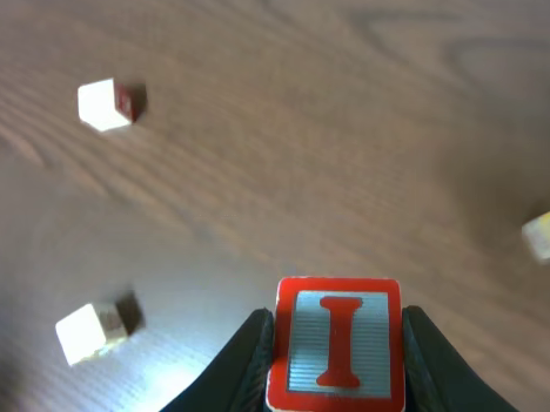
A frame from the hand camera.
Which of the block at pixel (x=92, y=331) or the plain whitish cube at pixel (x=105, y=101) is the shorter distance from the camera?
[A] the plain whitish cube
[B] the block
B
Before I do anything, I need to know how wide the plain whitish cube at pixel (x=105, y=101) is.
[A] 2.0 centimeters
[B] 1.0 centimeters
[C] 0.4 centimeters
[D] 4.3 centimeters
D
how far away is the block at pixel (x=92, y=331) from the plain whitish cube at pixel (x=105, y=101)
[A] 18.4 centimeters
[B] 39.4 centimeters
A
